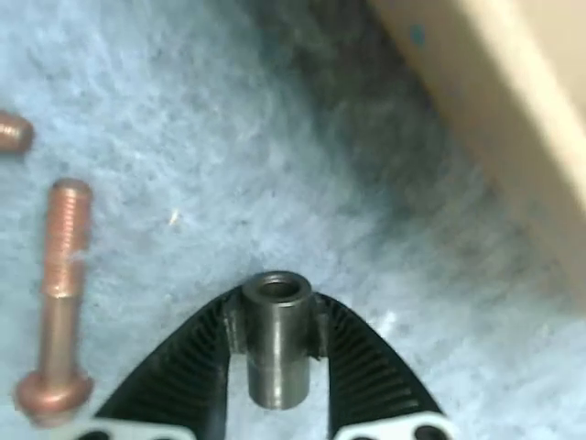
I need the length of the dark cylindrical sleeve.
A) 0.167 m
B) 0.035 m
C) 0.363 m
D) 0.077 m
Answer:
B) 0.035 m
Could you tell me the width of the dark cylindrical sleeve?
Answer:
0.016 m
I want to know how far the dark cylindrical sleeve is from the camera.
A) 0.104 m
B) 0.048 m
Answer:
A) 0.104 m
